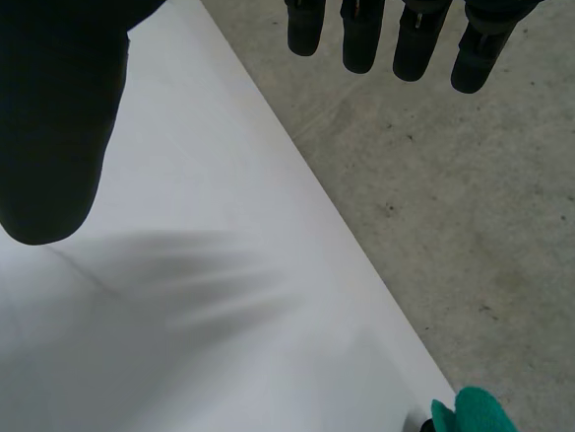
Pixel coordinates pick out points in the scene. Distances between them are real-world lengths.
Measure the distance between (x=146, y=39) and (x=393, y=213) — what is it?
1.419 ft

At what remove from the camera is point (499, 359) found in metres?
0.556

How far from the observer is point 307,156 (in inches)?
27.67

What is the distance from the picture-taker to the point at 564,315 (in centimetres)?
52.2

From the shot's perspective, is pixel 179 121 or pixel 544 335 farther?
pixel 544 335

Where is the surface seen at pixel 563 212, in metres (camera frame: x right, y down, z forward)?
(0.378, -0.005, 0.526)

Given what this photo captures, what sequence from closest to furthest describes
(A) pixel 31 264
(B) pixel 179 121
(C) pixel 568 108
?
(A) pixel 31 264 → (B) pixel 179 121 → (C) pixel 568 108

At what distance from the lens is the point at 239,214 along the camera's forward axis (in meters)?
0.364

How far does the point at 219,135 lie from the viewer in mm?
440

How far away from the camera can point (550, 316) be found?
0.529m

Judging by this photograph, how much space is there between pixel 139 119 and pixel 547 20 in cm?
57.3

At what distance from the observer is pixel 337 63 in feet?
2.238

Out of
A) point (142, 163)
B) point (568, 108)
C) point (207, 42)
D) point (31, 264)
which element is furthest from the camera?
point (207, 42)

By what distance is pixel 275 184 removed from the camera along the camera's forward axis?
1.605ft

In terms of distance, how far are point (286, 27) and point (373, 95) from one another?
231 mm

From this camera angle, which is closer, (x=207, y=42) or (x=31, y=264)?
(x=31, y=264)

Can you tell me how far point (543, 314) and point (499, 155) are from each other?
230mm

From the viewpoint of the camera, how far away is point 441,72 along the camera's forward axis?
602 mm

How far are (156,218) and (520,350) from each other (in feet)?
1.761

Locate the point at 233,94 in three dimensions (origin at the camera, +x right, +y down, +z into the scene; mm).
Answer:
(-82, -185, 589)

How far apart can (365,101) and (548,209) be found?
0.321 meters

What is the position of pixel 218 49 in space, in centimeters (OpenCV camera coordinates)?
(-12.3, -29.4, 68.1)

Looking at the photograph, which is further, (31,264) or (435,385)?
(435,385)
